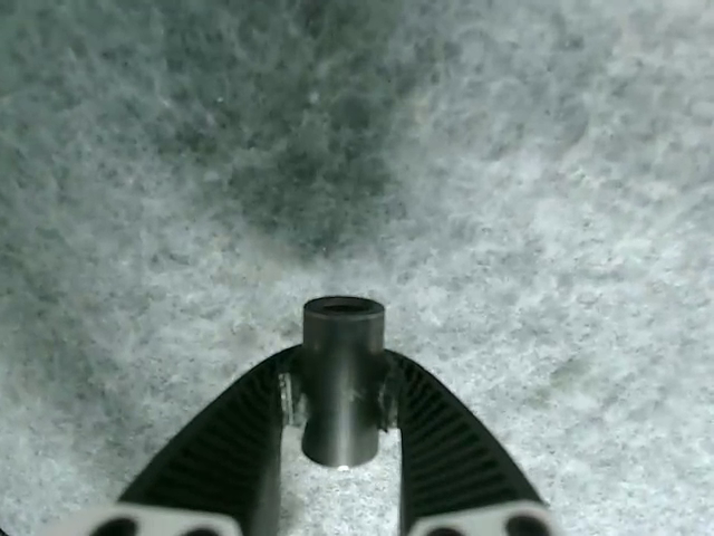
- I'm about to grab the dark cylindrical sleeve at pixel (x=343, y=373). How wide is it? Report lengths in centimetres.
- 1.7 cm
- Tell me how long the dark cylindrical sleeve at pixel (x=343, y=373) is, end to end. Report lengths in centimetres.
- 3.7 cm
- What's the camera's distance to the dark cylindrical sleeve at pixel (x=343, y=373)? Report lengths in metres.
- 0.108 m
